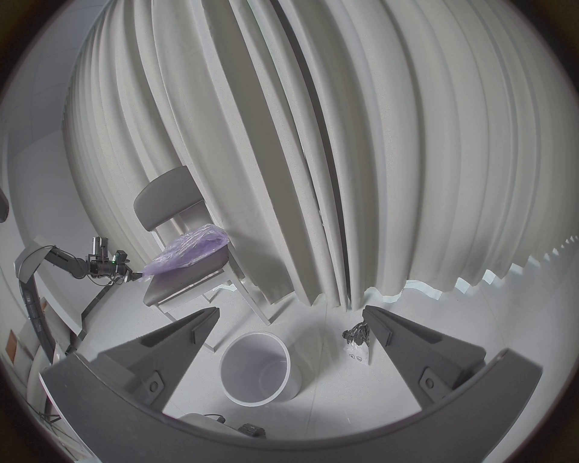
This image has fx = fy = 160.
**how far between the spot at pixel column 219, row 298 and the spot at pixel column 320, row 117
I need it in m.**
About 1.099 m

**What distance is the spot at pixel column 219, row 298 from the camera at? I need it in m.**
About 0.941 m

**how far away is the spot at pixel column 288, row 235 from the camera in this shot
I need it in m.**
About 0.527 m

